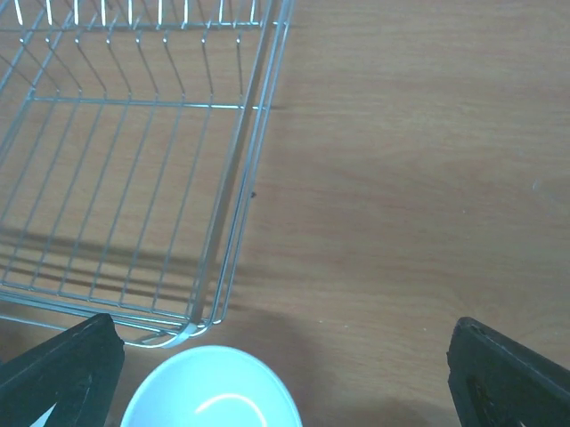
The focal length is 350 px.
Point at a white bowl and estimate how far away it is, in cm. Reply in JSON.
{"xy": [210, 386], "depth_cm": 25.2}
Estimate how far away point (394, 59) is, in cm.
35.1
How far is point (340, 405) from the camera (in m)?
0.250
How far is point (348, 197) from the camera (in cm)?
30.6
